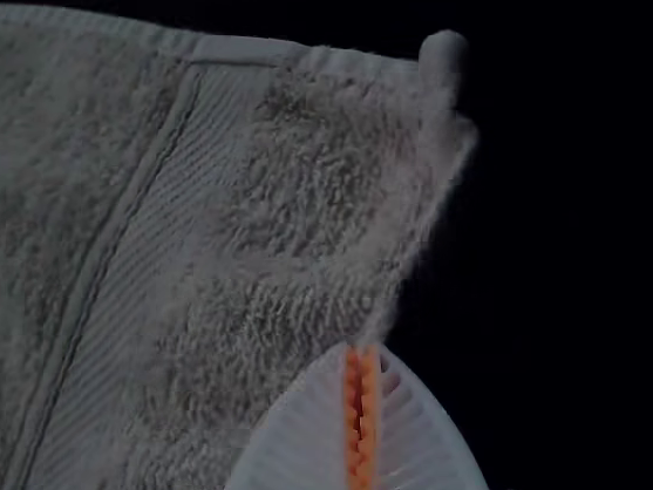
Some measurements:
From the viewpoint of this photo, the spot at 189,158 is 15.5 cm away.
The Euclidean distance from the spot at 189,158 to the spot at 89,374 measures 5.8 cm.
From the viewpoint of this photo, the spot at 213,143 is 15.5 cm away.
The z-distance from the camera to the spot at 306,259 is 14.0 cm.
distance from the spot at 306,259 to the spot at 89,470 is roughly 7.1 cm
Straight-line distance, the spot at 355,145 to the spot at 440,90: 2.4 cm.
